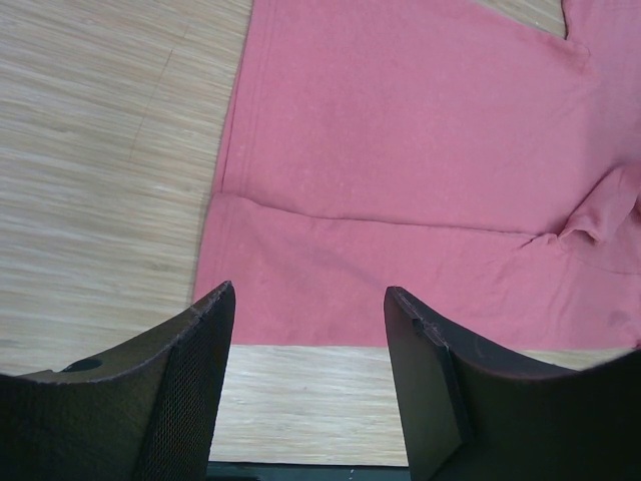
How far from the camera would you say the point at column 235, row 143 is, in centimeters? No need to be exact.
~34 centimeters
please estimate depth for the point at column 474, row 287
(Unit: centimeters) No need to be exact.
~41 centimeters
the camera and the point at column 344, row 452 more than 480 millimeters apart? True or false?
False
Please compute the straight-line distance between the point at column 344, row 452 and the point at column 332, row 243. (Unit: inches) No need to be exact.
~8 inches
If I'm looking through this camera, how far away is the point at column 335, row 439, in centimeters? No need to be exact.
~36 centimeters
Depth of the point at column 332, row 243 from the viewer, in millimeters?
~365 millimeters
